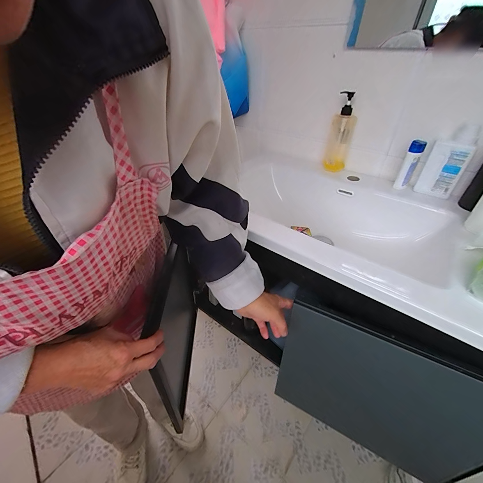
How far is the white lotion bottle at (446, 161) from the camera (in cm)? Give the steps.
Edges: (466, 123), (431, 196)
True size: about 20.2 cm
Apparent size = sqrt((466 - 431)^2 + (196 - 123)^2) = 81 px
Focal length: about 240 px
Distance = focal length * true size / apparent size = 240 * 20.2 / 81 = 59.9 cm
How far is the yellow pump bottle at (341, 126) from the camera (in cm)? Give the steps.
Edges: (351, 91), (331, 172)
True size: about 25.6 cm
Apparent size = sqrt((351 - 331)^2 + (172 - 91)^2) = 83 px
Distance = focal length * true size / apparent size = 240 * 25.6 / 83 = 74.0 cm
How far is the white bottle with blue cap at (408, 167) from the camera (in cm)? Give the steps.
Edges: (421, 140), (396, 189)
True size: about 14.8 cm
Apparent size = sqrt((421 - 396)^2 + (189 - 140)^2) = 55 px
Distance = focal length * true size / apparent size = 240 * 14.8 / 55 = 64.6 cm
